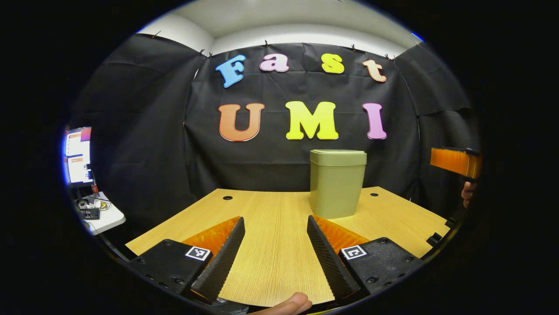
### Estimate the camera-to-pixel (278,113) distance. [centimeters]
81.0

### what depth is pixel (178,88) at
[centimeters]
65.9

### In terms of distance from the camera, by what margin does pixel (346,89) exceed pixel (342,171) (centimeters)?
37.5

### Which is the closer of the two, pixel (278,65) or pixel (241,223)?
pixel (241,223)

